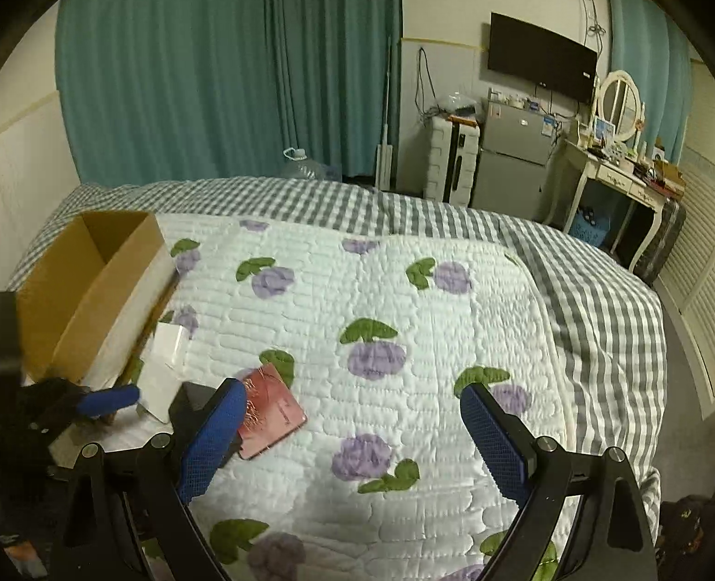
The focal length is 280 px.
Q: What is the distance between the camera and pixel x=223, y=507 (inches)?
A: The depth is 6.0 inches.
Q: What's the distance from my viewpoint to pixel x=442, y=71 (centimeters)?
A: Roughly 135.2 centimeters from the viewpoint.
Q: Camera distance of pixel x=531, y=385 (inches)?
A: It's about 7.5 inches away.
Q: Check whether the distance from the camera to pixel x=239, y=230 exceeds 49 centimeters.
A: No.
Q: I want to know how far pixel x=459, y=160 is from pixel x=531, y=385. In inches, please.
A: It comes to 58.6 inches.
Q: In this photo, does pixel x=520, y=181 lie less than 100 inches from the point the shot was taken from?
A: Yes.
